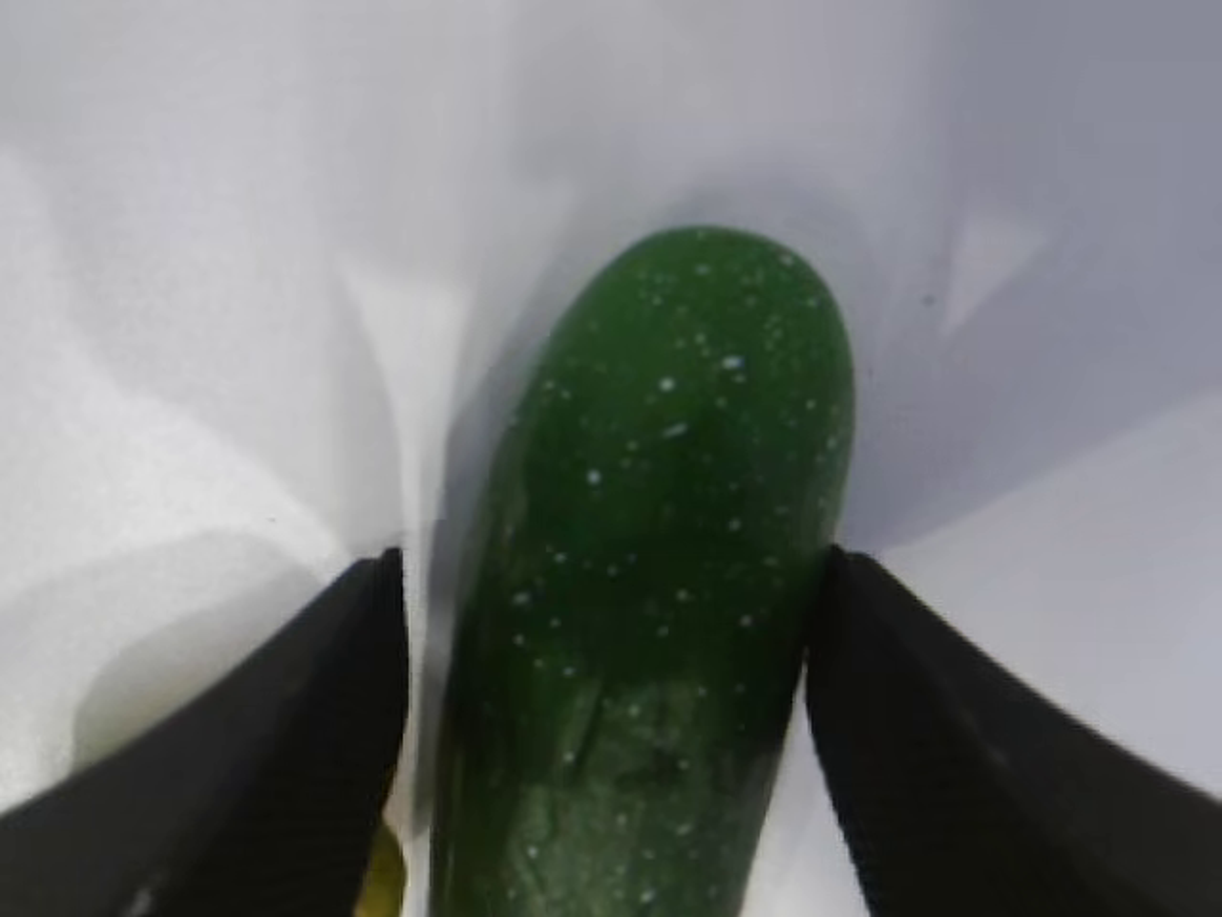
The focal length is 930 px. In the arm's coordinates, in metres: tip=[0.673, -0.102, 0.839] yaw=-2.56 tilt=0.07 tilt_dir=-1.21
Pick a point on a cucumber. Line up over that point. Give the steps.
Cucumber: at (650, 595)
Spot straight below the gripper: (605, 620)
Offset right in the picture: about 0.003 m
Offset up in the picture: about 0.016 m
Picture right, in the arm's axes = (cos(yaw), sin(yaw)) = (cos(-2.56), sin(-2.56)) = (-0.836, -0.549)
Picture up, in the arm's axes = (-sin(yaw), cos(yaw)) = (0.549, -0.836)
Move = offset right * picture right + offset up * picture up = 0.003 * (-0.836, -0.549) + 0.016 * (0.549, -0.836) = (0.006, -0.015) m
Target = tip + move = (0.673, -0.102) + (0.006, -0.015) = (0.679, -0.117) m
Distance to move = sqrt(0.006^2 + (-0.015)^2) = 0.016 m
Lined up before moving (within 0.02 m)? 0.016 < 0.02, so yes
